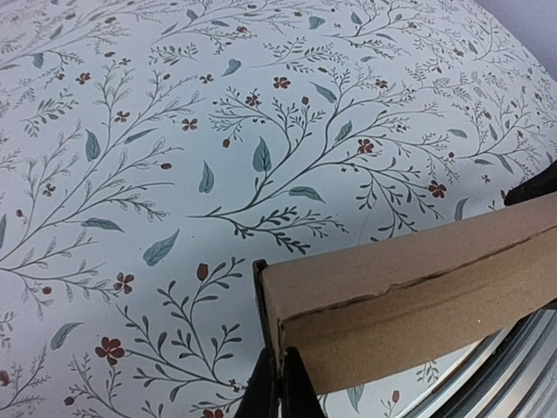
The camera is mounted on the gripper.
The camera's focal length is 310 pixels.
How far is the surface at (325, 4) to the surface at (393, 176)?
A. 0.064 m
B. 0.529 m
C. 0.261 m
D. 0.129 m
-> C. 0.261 m
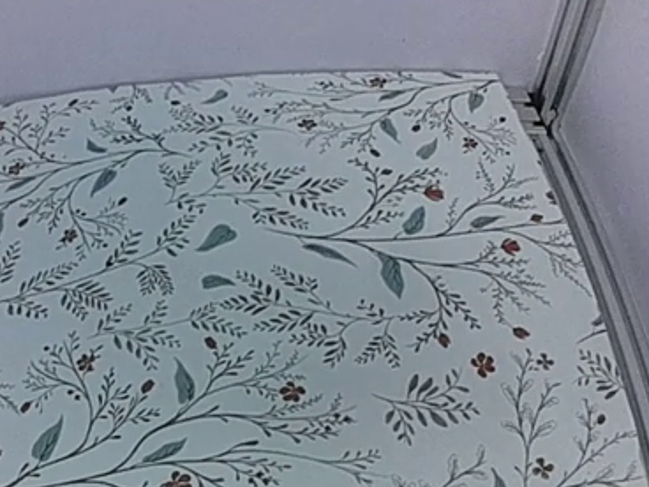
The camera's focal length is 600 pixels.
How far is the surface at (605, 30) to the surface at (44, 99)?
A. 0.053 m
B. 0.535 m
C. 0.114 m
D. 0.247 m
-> B. 0.535 m
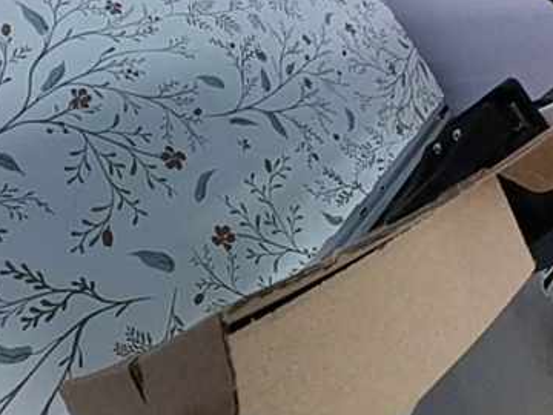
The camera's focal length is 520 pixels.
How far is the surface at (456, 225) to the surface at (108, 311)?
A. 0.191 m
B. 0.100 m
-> A. 0.191 m
